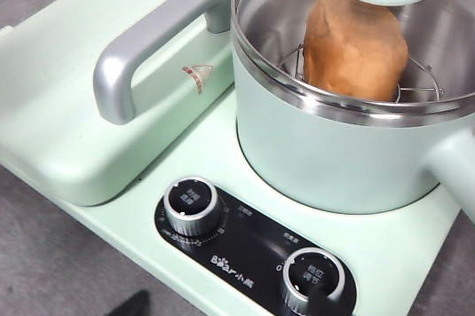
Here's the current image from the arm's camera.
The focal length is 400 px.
Which half, bottom or top, does the orange-brown potato at pixel (356, 51) occupy after the frame is given a three-quarter turn clockwise?
Answer:
Top
If the camera pans right, does the nudged handle at pixel (143, 39) leave the frame later or earlier than whatever is at the centre right now?
Answer:
Earlier
If the arm on the image's right takes whichever of the two is further right, which does it take, the nudged handle at pixel (143, 39) or the orange-brown potato at pixel (356, 51)?
Answer:
The orange-brown potato
